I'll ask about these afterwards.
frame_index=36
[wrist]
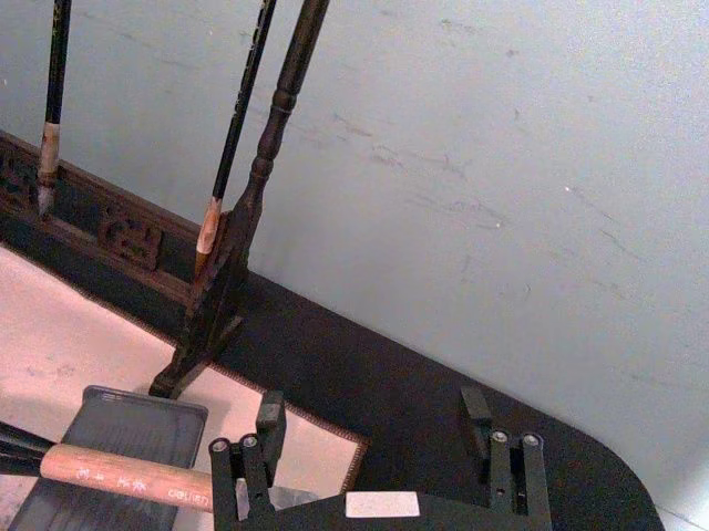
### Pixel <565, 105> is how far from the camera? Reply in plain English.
Approximately 0.349 m.

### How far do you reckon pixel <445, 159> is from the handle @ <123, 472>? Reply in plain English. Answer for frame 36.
Just about 0.331 m.

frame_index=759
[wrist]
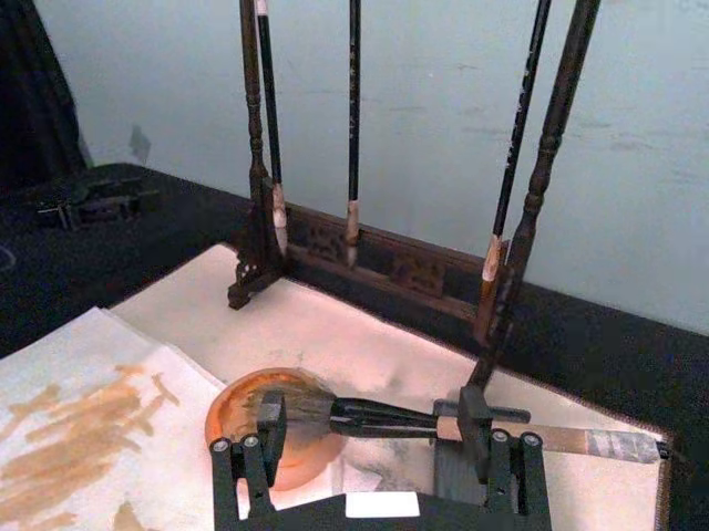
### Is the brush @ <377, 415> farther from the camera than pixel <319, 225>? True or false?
false

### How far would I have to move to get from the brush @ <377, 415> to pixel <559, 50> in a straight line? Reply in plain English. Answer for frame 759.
Somewhere around 0.353 m.

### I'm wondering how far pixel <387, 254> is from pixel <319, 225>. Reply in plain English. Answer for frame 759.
About 0.071 m apart.

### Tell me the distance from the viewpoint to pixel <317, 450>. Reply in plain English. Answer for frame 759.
The camera is 0.302 m from pixel <317, 450>.

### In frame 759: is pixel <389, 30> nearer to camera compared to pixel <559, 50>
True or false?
false

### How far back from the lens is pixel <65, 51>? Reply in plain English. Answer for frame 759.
That's 0.808 m.

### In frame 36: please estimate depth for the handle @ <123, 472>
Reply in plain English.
Estimated at 0.171 m.

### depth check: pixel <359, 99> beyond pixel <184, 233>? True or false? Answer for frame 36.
true

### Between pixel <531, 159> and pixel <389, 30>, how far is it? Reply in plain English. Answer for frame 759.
0.203 m or so.

